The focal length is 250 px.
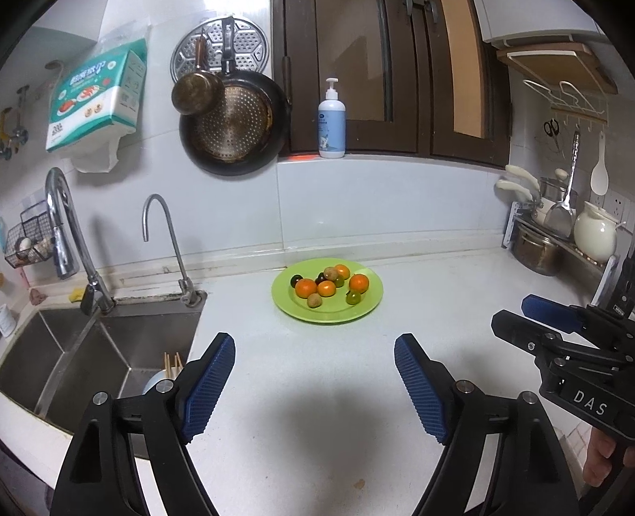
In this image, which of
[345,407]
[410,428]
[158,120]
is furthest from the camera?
[158,120]

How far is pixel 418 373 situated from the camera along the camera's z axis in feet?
0.283

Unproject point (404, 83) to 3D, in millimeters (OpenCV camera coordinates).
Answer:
(222, -448, 493)

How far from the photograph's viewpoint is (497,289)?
47.6cm

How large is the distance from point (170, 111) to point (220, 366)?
0.535m

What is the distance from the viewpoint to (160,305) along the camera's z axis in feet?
1.602

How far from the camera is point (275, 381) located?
0.312m

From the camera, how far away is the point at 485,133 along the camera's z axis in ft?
1.913

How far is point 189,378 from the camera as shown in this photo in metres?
0.076

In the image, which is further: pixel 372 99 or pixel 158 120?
pixel 372 99

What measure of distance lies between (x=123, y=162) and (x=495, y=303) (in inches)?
34.88

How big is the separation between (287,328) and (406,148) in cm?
52.5

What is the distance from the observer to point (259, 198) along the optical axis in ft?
1.704

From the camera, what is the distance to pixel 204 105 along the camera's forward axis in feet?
1.148

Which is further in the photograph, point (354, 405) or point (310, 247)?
point (310, 247)

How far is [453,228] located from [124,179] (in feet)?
2.842

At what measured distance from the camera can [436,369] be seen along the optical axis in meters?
0.084

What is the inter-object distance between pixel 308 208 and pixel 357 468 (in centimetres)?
49.2

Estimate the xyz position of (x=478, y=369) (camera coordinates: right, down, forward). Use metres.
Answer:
(0.251, 0.168, 0.297)

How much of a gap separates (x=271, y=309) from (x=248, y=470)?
29.6cm

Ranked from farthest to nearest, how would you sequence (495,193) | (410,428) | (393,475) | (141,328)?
1. (495,193)
2. (141,328)
3. (410,428)
4. (393,475)

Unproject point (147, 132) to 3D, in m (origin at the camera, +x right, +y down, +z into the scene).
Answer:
(-0.366, -0.279, 0.396)

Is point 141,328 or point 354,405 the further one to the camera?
point 141,328
